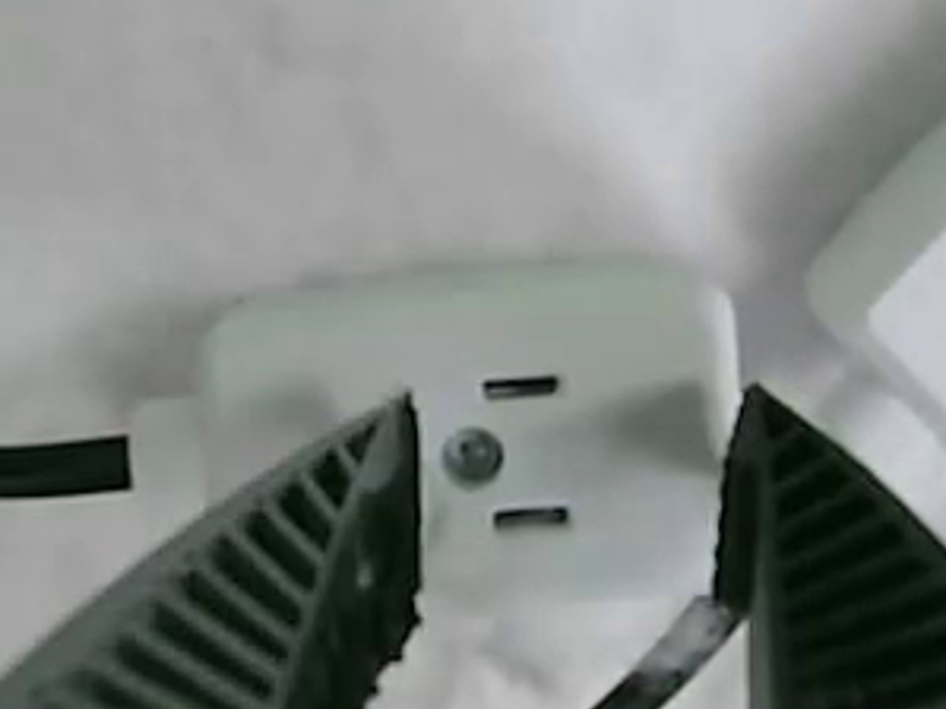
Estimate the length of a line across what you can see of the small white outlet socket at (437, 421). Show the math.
Actual size ~ 2.8 cm
Endpoints: (431, 276), (446, 592)
Apparent size = sqrt((446 - 431)**2 + (592 - 276)**2) = 316 px
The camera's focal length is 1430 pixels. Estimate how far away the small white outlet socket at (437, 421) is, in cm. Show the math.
Distance from the camera = focal length * actual size / apparent size = 1430 * 2.8 / 316 = 12.7 cm
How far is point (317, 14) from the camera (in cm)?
13.7
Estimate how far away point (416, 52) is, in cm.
13.8
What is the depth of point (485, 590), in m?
0.126
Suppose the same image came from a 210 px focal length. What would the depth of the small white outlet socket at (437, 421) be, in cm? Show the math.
Distance from the camera = focal length * actual size / apparent size = 210 * 2.8 / 316 = 1.9 cm
